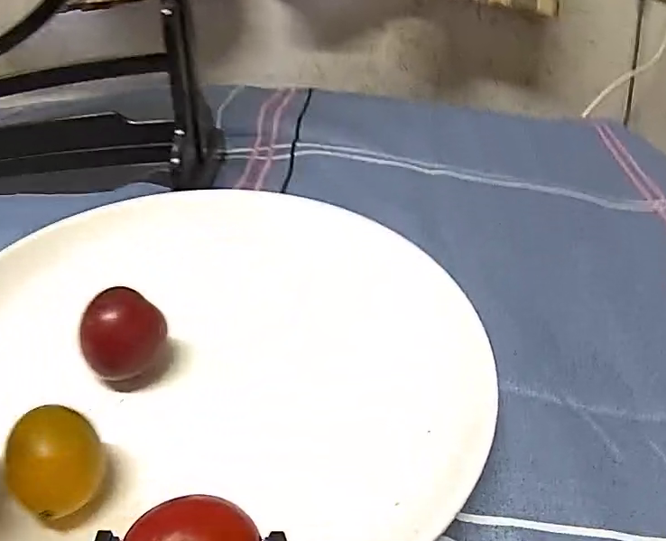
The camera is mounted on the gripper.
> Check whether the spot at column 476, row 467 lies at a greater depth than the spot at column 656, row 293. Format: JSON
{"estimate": false}
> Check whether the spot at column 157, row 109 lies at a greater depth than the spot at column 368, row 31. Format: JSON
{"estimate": false}
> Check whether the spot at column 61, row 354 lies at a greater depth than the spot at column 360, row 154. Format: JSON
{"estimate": false}
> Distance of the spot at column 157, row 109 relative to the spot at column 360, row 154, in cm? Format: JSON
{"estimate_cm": 21.9}
